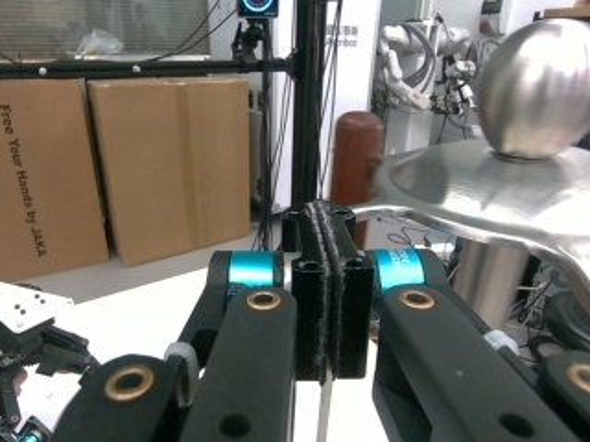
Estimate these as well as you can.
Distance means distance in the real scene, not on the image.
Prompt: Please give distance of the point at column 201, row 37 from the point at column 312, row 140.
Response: As the crow flies, the point at column 201, row 37 to the point at column 312, row 140 is 1.54m.

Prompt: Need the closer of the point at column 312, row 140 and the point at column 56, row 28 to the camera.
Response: Between the point at column 56, row 28 and the point at column 312, row 140, the nearer to the camera turns out to be the point at column 312, row 140.

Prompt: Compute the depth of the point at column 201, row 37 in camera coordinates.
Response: Seen from the camera, the point at column 201, row 37 lies at a depth of 2.57m.

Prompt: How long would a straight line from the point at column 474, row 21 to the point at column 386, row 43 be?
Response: A straight line from the point at column 474, row 21 to the point at column 386, row 43 would be 0.92m long.

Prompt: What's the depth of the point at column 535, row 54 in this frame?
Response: The point at column 535, row 54 appears at a camera distance of 0.10m.

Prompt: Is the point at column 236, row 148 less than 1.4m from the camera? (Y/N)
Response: N.

